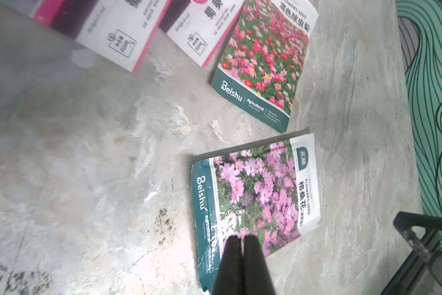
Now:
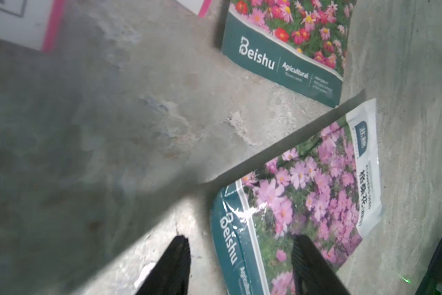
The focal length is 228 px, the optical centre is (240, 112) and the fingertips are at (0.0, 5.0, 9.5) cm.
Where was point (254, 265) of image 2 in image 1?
[214, 216]
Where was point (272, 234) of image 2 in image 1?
[228, 199]
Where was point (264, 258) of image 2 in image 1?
[221, 213]
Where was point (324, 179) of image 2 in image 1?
[269, 176]
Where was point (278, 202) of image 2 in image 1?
[235, 179]
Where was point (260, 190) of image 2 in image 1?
[224, 168]
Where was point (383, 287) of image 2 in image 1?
[324, 294]
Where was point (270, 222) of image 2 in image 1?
[228, 191]
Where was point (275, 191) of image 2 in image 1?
[233, 172]
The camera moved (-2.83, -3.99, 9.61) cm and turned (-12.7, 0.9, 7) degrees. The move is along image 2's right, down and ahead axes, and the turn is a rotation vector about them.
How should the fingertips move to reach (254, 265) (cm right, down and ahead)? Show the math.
Match in image 1: (214, 216)
Lens distortion: small
With the camera's turn undone = (214, 216) rotated by (12.7, -0.9, -7) degrees = (221, 162)
Parallax in y = 162 - 265 = -103 px
Pixels from centre = 162 - 112 = 50 px
Depth = (focal length · move down - pixels from centre · move ahead) / parallax = (228 · (-3.99) - 50 · 9.61) / (-103) = (-909.72 - 480.5) / (-103) = -1390.22 / (-103) = 13.5 cm
Right of the camera ≈ 0.8 cm
Down from the camera ≈ 8.5 cm
Offset = (right, down, depth) - fingertips = (0.8, 8.5, 13.5) - (0.0, 5.0, 9.5) = (0.8, 3.5, 4.0) cm
Would closing now pinch that exact spot? no
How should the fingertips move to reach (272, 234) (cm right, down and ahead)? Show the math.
Match in image 1: (228, 199)
Lens distortion: small
With the camera's turn undone = (228, 199) rotated by (12.7, -0.9, -7) degrees = (232, 146)
Parallax in y = 146 - 234 = -88 px
Pixels from centre = 146 - 112 = 34 px
Depth = (focal length · move down - pixels from centre · move ahead) / parallax = (228 · (-3.99) - 34 · 9.61) / (-88) = (-909.72 - 326.74) / (-88) = -1236.46 / (-88) = 14.1 cm
Right of the camera ≈ 2.0 cm
Down from the camera ≈ 7.0 cm
Offset = (right, down, depth) - fingertips = (2.0, 7.0, 14.1) - (0.0, 5.0, 9.5) = (2.0, 2.0, 4.6) cm
Would closing now pinch that exact spot? no
